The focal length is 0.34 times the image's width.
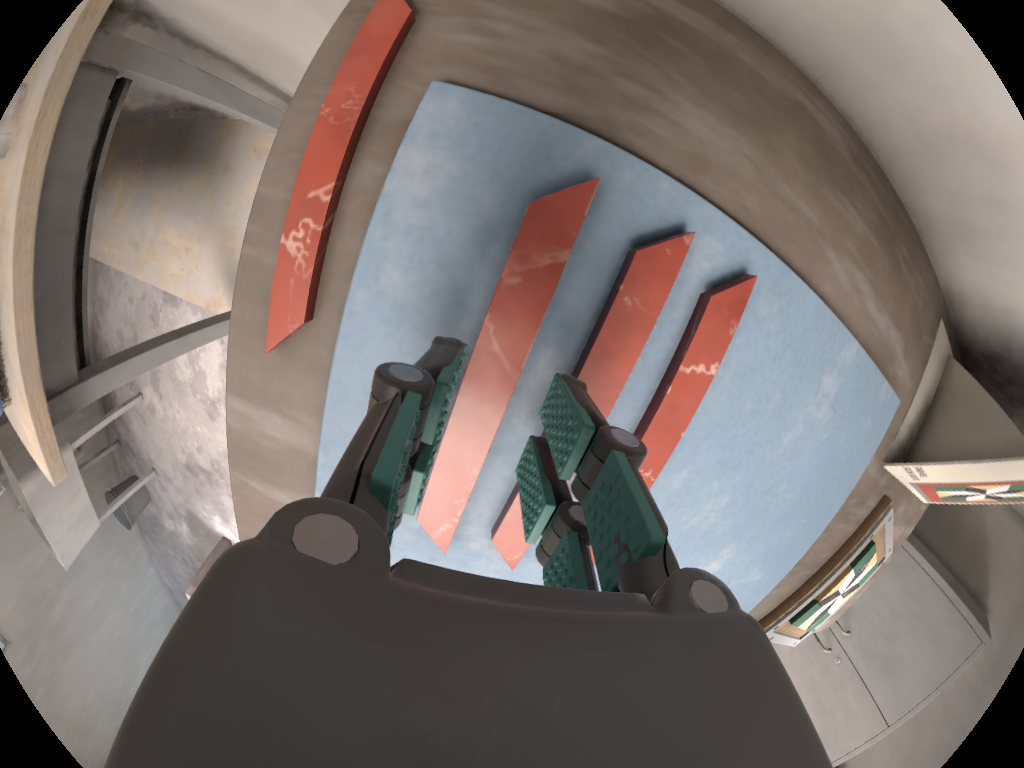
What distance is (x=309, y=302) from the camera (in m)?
0.15

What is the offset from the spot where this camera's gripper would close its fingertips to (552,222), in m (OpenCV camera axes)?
(0.023, -0.083, 0.001)

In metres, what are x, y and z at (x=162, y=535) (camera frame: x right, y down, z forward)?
(-2.478, 1.074, 1.385)

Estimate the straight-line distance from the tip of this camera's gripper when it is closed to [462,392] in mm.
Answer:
33

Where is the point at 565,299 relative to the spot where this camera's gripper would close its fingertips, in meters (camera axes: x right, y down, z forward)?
(0.031, -0.056, 0.023)

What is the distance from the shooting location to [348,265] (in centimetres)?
14.9

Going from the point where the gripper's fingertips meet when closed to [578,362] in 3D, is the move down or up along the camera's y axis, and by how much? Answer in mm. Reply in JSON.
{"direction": "up", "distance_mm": 28}

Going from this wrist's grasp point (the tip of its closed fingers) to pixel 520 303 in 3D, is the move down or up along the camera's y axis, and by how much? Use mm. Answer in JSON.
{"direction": "up", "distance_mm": 51}

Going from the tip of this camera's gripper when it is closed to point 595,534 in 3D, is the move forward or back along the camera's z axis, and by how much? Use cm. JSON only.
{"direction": "back", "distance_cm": 4.9}

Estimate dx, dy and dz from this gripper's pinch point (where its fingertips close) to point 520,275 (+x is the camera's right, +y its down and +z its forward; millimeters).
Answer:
(11, -62, 9)

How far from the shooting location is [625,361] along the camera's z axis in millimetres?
152

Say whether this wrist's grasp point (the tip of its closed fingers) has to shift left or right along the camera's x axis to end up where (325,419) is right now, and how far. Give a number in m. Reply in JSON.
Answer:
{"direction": "left", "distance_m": 0.093}

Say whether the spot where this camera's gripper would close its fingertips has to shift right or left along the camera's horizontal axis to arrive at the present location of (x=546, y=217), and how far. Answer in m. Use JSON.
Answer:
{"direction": "right", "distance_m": 0.021}

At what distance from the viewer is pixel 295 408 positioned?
0.17 meters

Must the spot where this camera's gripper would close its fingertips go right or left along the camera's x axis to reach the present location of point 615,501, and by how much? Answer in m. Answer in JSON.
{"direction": "right", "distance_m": 0.031}

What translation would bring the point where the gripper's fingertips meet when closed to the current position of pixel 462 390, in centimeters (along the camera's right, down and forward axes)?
(-1.5, -1.5, 2.6)

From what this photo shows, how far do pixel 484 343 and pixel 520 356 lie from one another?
0.054 ft

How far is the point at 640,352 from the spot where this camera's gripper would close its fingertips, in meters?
0.08

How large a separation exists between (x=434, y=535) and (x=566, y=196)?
0.19 meters
